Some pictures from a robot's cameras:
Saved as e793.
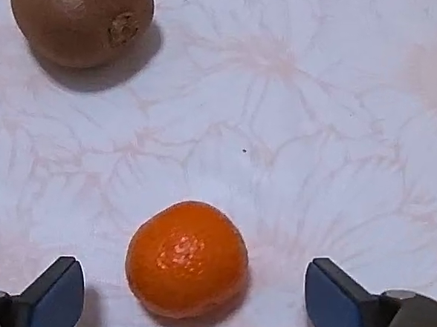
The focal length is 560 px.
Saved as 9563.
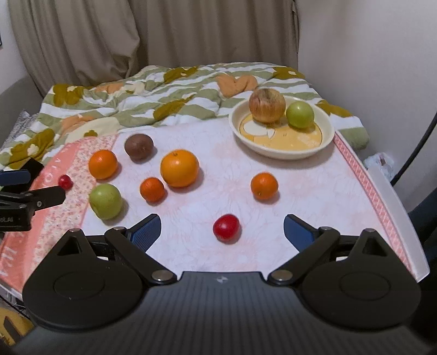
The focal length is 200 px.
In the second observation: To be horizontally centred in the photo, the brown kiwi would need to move right.
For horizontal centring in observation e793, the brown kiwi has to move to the right.
